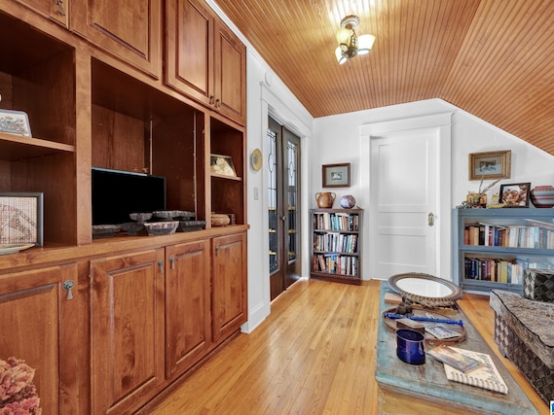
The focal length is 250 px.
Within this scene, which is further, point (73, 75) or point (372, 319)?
point (372, 319)

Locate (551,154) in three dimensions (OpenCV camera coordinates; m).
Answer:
(3.18, -0.62, 2.96)

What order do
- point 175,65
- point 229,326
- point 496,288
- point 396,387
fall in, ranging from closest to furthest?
point 396,387 → point 175,65 → point 229,326 → point 496,288

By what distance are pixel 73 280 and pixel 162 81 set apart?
3.67 ft

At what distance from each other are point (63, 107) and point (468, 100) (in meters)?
3.85

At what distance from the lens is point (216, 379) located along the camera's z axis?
1624 millimetres

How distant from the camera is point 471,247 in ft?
10.2

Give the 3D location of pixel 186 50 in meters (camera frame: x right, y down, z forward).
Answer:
(-0.57, -0.99, 1.58)

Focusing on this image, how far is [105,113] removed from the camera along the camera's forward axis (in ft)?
5.28

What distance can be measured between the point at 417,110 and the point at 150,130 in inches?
136

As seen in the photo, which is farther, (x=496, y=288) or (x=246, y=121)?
(x=496, y=288)

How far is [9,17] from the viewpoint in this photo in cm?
87

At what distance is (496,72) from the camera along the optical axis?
2.31m

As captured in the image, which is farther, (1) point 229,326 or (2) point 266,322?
(2) point 266,322

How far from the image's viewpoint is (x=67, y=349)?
3.25ft

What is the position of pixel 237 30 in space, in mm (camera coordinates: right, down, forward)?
(-334, -1477, 2115)

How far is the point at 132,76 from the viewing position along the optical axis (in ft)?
4.20

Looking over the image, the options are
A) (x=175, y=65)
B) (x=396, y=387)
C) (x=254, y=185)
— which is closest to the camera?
(x=396, y=387)

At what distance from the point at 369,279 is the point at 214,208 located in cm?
269

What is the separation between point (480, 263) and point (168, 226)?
3.58m

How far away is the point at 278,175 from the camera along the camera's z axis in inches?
127

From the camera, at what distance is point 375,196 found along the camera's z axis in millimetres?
3834

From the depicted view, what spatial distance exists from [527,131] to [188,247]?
3.74 meters
